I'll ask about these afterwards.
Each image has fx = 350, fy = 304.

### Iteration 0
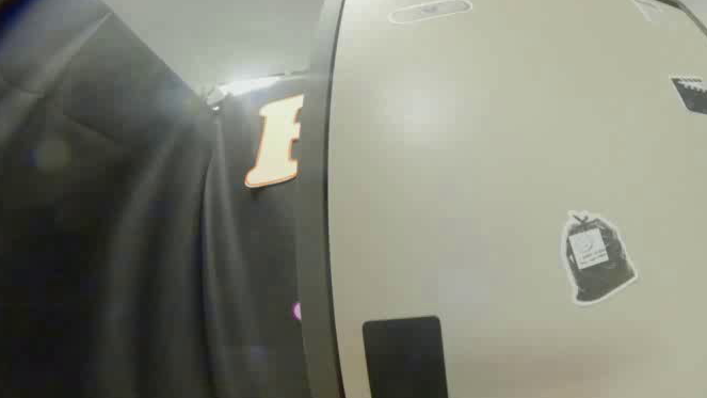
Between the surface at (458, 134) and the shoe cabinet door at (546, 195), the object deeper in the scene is the surface at (458, 134).
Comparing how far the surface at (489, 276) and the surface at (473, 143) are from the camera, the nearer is the surface at (489, 276).

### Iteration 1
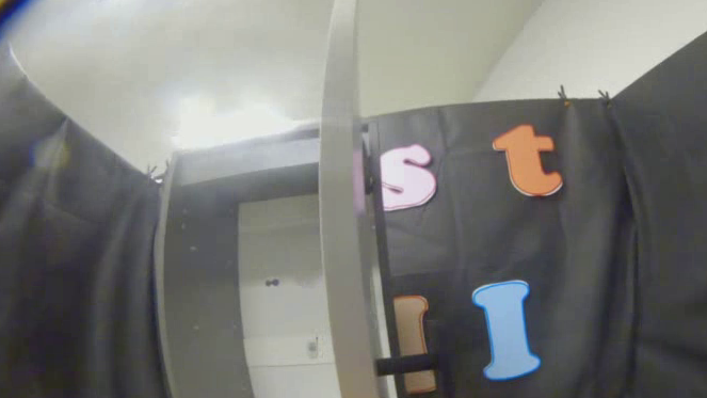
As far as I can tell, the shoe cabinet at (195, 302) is 23.0in from the camera.
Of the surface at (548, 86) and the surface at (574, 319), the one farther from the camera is the surface at (548, 86).

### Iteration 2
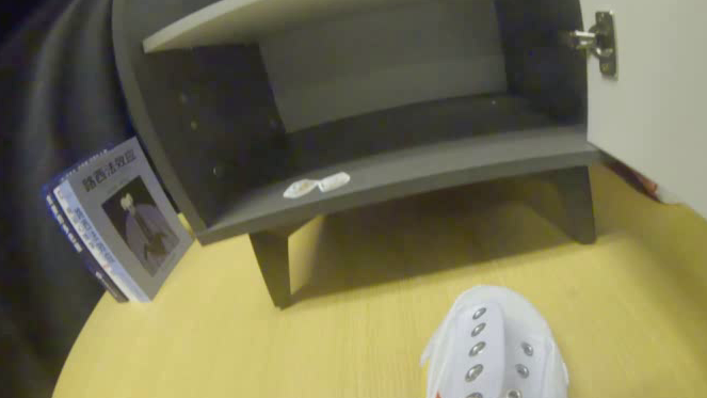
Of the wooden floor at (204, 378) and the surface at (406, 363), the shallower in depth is the surface at (406, 363).
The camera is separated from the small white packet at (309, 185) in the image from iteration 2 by 11.7in.

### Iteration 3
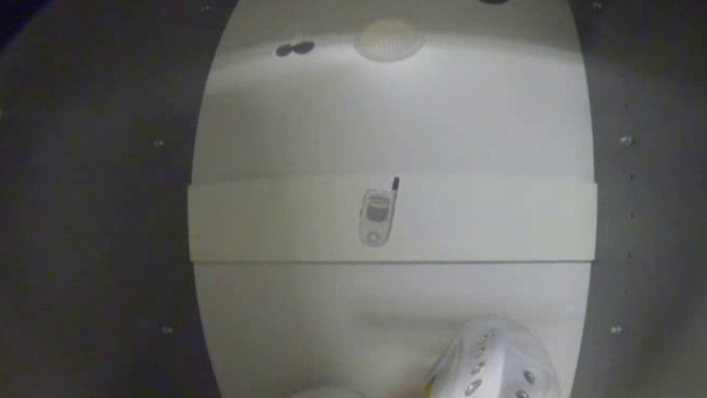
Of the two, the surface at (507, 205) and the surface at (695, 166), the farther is the surface at (507, 205).
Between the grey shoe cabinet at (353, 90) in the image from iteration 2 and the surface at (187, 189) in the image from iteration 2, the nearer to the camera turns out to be the surface at (187, 189) in the image from iteration 2.
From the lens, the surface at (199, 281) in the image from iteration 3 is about 11.4in away.
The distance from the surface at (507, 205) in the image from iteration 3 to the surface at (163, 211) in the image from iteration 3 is 10.8in.
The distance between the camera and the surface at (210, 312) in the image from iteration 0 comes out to 33.2in.
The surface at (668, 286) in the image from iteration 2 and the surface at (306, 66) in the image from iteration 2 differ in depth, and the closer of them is the surface at (668, 286) in the image from iteration 2.
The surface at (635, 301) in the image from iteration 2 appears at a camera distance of 8.5in.
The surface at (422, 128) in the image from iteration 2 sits 14.5in from the camera.
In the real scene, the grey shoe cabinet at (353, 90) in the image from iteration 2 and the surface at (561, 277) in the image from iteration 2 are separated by 16.0in, point to point.
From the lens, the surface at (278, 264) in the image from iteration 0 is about 31.9in away.
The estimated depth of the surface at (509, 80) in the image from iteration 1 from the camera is 70.3in.
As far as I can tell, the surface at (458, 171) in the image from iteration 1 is 39.0in from the camera.
